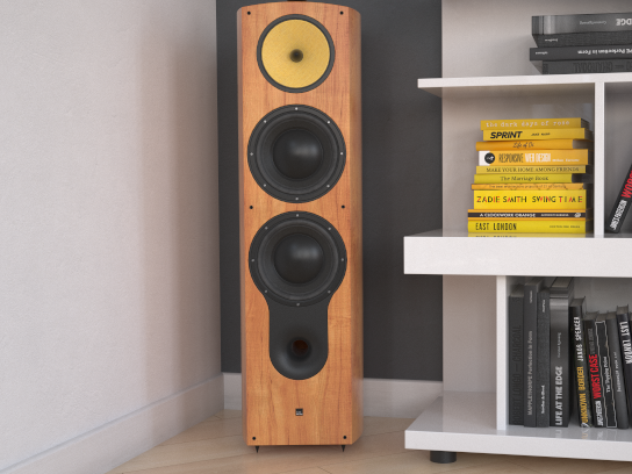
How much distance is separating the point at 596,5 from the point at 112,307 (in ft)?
4.45

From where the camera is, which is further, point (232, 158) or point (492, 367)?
point (232, 158)

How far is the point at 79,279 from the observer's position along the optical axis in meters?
2.16

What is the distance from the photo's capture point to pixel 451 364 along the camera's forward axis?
2639mm

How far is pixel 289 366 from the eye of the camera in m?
2.33

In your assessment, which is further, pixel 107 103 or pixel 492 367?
pixel 492 367

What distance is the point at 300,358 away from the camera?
7.71ft

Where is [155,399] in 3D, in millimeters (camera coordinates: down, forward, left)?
(386, 2485, 381)

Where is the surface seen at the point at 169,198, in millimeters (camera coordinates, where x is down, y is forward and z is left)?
(-95, 2547, 357)

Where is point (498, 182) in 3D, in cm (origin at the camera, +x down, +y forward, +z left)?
(-13, 237, -42)

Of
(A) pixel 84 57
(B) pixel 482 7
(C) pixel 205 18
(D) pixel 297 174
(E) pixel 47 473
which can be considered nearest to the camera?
(E) pixel 47 473

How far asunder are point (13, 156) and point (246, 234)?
1.87 feet

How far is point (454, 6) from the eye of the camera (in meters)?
2.59

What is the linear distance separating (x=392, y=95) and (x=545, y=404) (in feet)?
3.01

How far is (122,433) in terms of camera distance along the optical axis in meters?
2.30

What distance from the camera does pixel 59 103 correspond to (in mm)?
2083

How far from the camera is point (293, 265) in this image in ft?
7.62

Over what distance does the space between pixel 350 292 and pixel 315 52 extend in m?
0.54

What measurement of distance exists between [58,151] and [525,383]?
1.09 m

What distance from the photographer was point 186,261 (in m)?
2.65

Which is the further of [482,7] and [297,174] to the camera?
[482,7]

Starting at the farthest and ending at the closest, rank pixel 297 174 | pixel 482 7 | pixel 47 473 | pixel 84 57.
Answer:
pixel 482 7 → pixel 297 174 → pixel 84 57 → pixel 47 473

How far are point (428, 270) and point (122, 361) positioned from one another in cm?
71
